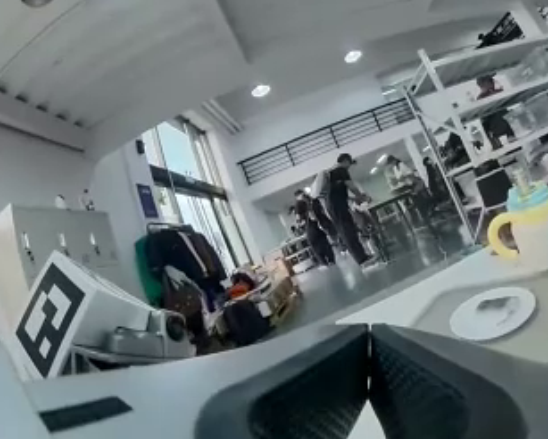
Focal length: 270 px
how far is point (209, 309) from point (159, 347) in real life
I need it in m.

3.67 m

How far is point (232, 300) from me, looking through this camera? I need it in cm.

292 cm

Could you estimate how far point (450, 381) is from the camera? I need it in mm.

56 mm

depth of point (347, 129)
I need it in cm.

447 cm

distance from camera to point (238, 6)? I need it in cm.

195 cm

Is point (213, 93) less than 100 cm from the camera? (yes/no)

No

